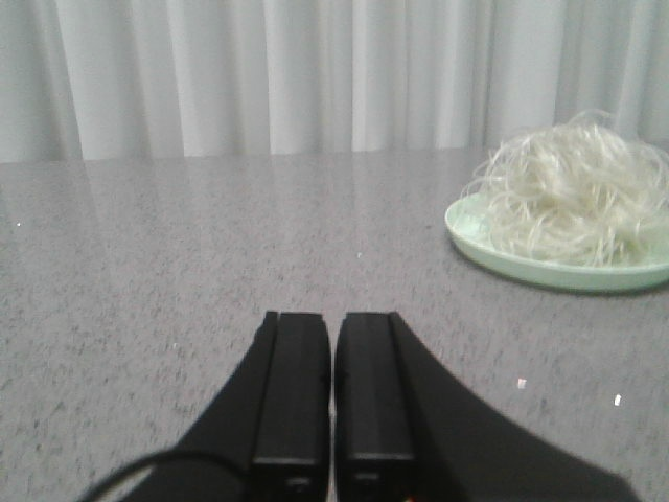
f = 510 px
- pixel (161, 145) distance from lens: 0.801 m
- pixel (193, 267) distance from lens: 0.405 m
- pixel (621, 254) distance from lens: 0.361 m
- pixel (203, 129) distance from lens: 0.782 m
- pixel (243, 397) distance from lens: 0.082 m
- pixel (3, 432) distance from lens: 0.239 m
